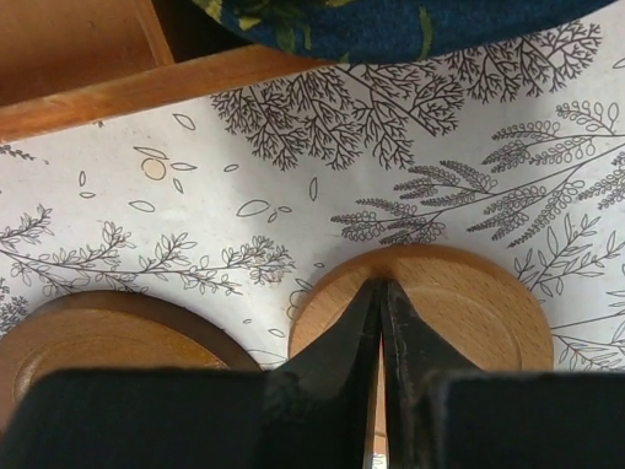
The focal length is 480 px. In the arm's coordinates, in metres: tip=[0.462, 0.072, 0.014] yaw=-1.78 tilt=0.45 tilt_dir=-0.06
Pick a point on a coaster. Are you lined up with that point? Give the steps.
Coaster: pixel (468, 297)
Where the gripper would land: (383, 276)
Gap right in the picture ≈ 0.027 m
Gap up in the picture ≈ -0.003 m
Picture right, in the arm's axes = (cos(yaw), sin(yaw)) = (cos(-1.78), sin(-1.78)) = (-0.208, -0.978)
Picture up, in the arm's axes = (-sin(yaw), cos(yaw)) = (0.978, -0.208)
Move = gap right × picture right + gap up × picture up = 0.027 × (-0.208, -0.978) + (-0.003) × (0.978, -0.208) = (-0.009, -0.026) m
New position = tip + move = (0.462, 0.072) + (-0.009, -0.026) = (0.453, 0.046) m
Distance to move = √((-0.009)² + (-0.026)²) = 0.028 m
Lined up (within 0.02 m)? 0.028 ≥ 0.02, so no
